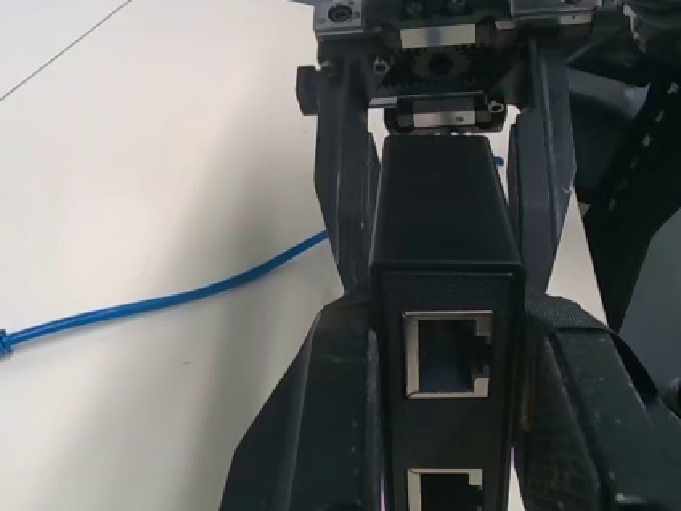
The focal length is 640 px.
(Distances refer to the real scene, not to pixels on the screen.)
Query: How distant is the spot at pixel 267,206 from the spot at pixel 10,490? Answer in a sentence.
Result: The straight-line distance between the spot at pixel 10,490 and the spot at pixel 267,206 is 190 mm.
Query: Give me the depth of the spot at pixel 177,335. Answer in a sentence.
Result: From the lens, the spot at pixel 177,335 is about 282 mm away.
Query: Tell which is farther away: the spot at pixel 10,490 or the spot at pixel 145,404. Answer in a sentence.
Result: Of the spot at pixel 10,490 and the spot at pixel 145,404, the one farther from the camera is the spot at pixel 145,404.
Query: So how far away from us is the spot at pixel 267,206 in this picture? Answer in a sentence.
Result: The estimated depth of the spot at pixel 267,206 from the camera is 361 mm.
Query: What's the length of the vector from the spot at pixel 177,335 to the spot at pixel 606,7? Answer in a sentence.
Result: The spot at pixel 177,335 and the spot at pixel 606,7 sit about 215 mm from each other.
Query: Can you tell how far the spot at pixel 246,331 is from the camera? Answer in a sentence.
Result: The camera sees the spot at pixel 246,331 at a depth of 290 mm.
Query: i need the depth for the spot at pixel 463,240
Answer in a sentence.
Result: In camera coordinates, the spot at pixel 463,240 has a depth of 85 mm.
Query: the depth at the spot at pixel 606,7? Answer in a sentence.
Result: From the lens, the spot at pixel 606,7 is about 137 mm away.
